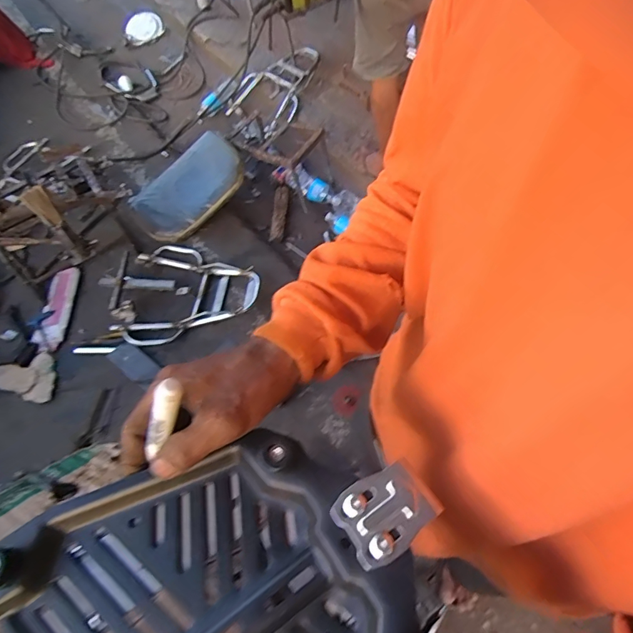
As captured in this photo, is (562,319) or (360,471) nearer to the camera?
(562,319)

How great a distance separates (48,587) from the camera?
281 millimetres

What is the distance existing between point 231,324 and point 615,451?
1.40m

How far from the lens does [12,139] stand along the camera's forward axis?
2.05 meters

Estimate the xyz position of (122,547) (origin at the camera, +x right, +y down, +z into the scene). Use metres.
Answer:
(-0.129, 0.154, 0.291)

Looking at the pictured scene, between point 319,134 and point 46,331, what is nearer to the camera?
point 46,331

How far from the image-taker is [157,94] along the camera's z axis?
245.8cm

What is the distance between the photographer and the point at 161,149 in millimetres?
2145

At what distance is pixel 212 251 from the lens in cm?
174.8

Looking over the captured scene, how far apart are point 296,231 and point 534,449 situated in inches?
65.71

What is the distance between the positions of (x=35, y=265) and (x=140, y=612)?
182.0 cm

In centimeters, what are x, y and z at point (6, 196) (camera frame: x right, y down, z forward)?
(-106.0, -41.0, 149.6)

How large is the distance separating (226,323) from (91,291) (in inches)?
22.10

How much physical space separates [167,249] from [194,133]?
80.6 centimetres

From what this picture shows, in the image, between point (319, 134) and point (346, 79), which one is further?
point (346, 79)

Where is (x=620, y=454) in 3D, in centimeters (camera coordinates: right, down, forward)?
(12.6, 5.7, 18.1)

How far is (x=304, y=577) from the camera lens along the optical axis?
0.26 metres

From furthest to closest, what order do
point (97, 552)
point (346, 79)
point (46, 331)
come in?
1. point (346, 79)
2. point (46, 331)
3. point (97, 552)

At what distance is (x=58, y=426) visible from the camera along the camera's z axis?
1.35 meters

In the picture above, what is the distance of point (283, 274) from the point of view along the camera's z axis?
5.454 ft

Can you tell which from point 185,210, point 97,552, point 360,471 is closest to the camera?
point 97,552

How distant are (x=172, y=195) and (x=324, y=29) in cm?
141.7

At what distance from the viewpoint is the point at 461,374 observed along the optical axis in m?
0.27
